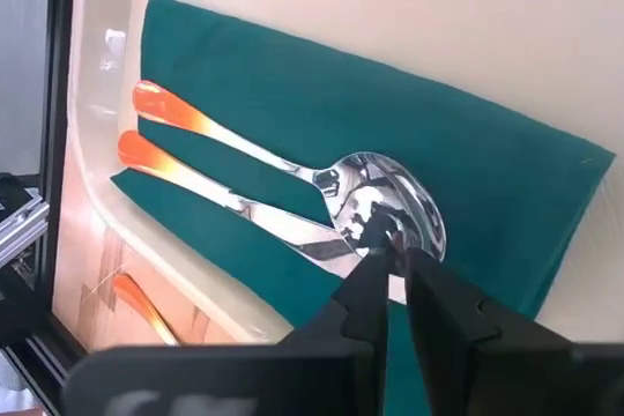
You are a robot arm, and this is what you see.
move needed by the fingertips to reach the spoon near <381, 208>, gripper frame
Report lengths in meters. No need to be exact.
0.00 m to the left; 0.00 m up; 0.04 m forward
